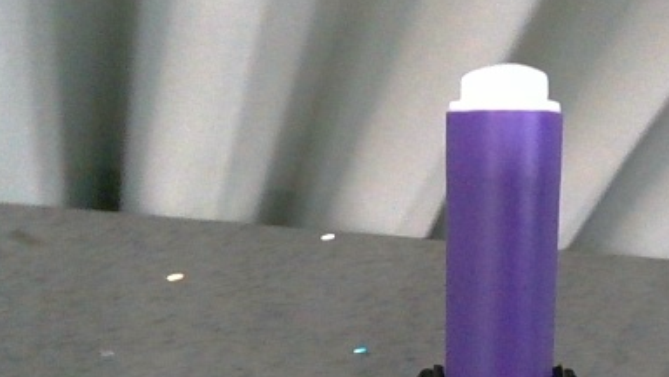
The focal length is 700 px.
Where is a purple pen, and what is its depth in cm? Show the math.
Pixel: (502, 126)
Edge pixels: (446, 361), (553, 362)
Span in the image = √((553 - 446)² + (362 - 361)²) = 107 px
Actual span ≈ 1.4 cm
Distance = focal length × actual span / span in the image = 700 × 1.4 / 107 = 9.2 cm
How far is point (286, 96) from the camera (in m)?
0.403
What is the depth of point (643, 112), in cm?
44.7
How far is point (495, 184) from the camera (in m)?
0.085
